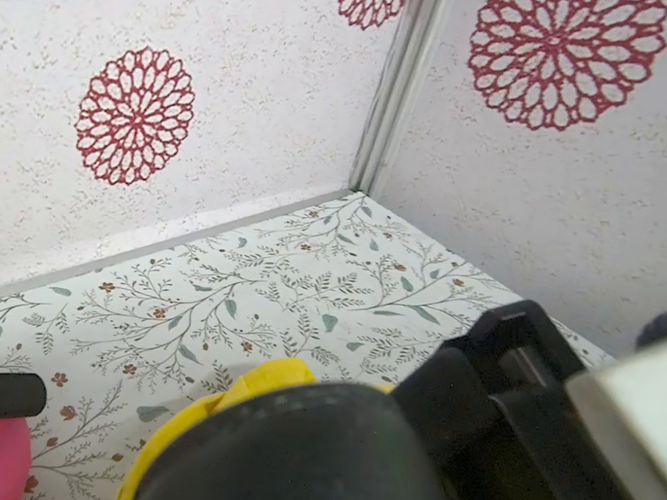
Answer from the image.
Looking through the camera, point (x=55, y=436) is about 42 centimetres away.
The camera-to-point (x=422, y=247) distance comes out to 84 centimetres.
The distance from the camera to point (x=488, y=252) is 92 centimetres.
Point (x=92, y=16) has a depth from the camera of 48 centimetres.
